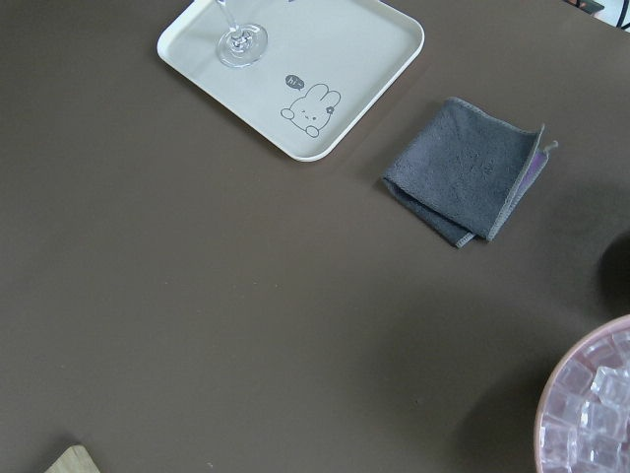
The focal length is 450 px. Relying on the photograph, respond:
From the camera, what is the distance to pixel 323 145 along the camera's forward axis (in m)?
0.521

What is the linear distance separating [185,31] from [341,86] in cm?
24.7

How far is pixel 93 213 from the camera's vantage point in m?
0.560

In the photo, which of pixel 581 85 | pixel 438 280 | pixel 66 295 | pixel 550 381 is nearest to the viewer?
pixel 550 381

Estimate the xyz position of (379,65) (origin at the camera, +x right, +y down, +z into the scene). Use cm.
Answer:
(7.5, -20.1, 53.9)

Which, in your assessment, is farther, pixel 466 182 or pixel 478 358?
pixel 466 182

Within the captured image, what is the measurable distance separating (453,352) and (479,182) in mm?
170

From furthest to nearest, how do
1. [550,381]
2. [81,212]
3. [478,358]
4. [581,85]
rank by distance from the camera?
[81,212]
[581,85]
[478,358]
[550,381]

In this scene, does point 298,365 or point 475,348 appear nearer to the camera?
point 475,348

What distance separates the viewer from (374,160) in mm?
502

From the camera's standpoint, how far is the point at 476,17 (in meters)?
0.533

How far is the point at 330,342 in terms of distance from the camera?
448 millimetres

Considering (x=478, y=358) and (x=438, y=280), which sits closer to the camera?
(x=478, y=358)

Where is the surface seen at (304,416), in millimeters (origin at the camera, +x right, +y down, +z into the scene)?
(-11, 172, 431)

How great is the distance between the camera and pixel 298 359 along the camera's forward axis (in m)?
0.449

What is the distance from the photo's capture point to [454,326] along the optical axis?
42.9cm

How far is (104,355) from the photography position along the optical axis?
0.494 meters

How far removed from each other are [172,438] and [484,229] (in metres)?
0.369

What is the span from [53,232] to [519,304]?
537 millimetres

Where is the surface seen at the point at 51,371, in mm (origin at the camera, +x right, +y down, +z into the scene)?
(-292, 150, 502)

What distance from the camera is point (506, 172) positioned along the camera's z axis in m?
0.456

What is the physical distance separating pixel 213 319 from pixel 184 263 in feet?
0.246

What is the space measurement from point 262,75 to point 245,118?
6.8 cm
